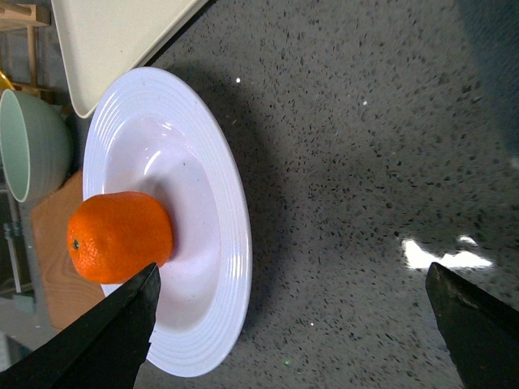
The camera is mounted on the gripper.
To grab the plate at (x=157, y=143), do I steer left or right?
Left.
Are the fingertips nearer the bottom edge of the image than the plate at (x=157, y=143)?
Yes.
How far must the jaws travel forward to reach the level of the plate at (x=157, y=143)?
Around 16.4 cm.
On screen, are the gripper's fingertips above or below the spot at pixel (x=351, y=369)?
Above.
